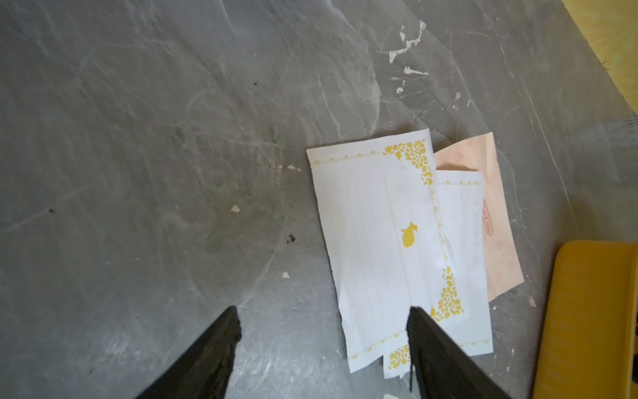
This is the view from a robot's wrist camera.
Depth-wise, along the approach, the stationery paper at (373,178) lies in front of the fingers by 91 mm.
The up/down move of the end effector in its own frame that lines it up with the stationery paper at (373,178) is 23 mm up.
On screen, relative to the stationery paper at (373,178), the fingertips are lower.
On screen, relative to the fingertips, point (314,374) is lower.
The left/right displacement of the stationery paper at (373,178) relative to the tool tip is 39 mm right.
